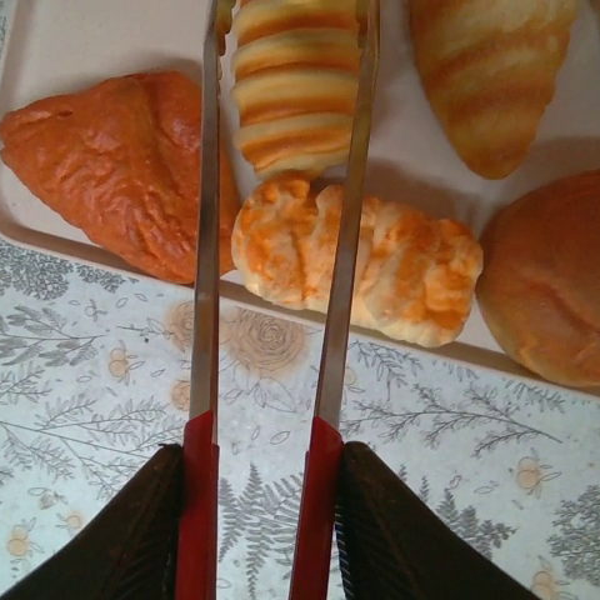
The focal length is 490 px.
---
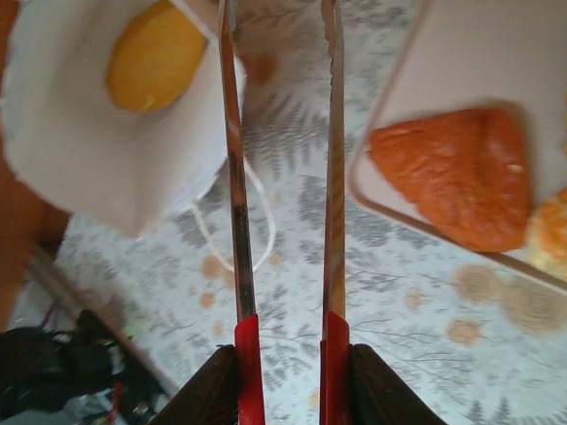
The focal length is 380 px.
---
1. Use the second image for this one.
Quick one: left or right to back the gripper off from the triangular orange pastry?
Left.
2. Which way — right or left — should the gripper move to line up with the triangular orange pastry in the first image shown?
Left.
